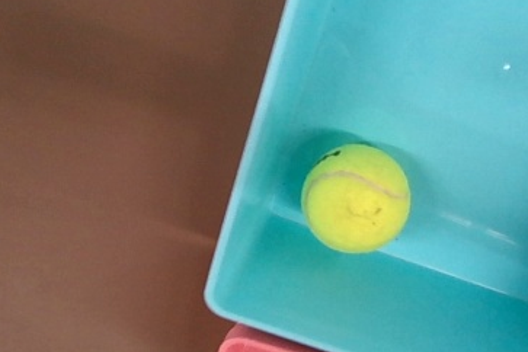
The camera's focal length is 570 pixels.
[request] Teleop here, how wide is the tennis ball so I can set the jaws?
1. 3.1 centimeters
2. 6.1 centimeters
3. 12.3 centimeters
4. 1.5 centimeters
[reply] 2
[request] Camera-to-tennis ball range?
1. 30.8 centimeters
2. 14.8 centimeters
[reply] 1
